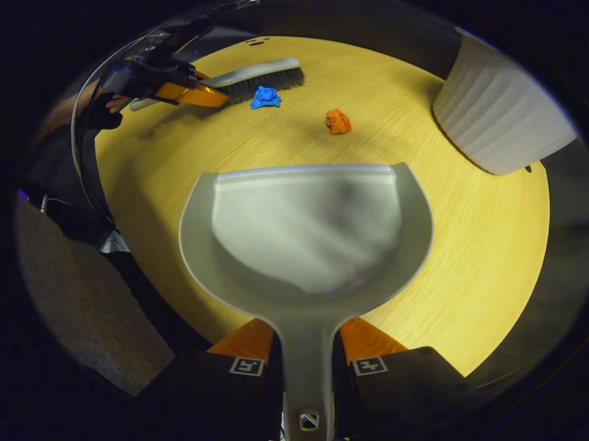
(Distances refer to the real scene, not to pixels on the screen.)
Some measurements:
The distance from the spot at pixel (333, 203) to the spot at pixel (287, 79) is 253 mm.
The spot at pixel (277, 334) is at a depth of 97 mm.
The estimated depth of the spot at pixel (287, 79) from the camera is 240 mm.
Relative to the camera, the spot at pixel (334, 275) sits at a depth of 159 mm.
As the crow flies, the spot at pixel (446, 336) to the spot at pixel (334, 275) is 183 mm.
